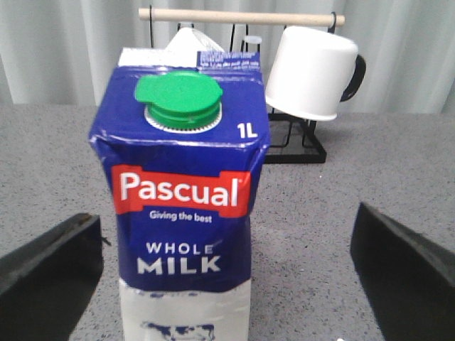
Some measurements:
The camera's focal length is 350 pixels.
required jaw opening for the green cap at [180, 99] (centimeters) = 3.3
